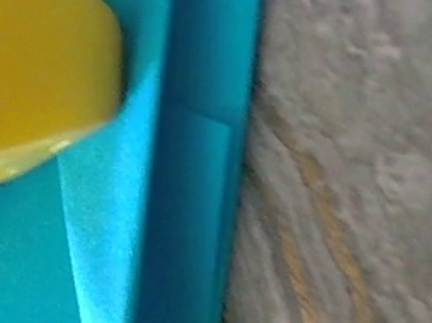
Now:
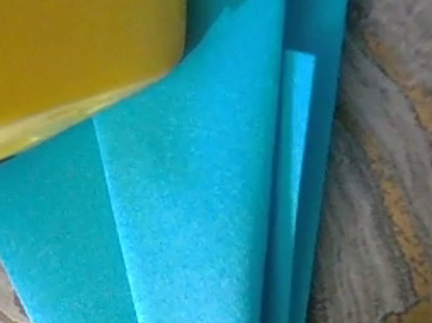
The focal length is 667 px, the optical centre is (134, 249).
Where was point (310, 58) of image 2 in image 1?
[220, 124]
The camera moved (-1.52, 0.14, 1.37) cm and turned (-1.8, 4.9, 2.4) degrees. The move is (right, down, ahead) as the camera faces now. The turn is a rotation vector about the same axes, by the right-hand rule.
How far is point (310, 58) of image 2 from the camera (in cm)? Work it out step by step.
In image 1: (220, 124)
Lens distortion: small
With the camera's turn undone = (220, 124) rotated by (1.8, -4.9, -2.4) degrees = (157, 101)
Parallax in x = 157 - 310 = -153 px
Pixels from centre = 157 - 134 = 23 px
Depth = (focal length * move right - pixels from centre * move ahead) / parallax = (667 * (-1.52) - 23 * 1.37) / (-153) = (-1013.84 - 31.51) / (-153) = -1045.35 / (-153) = 6.8 cm
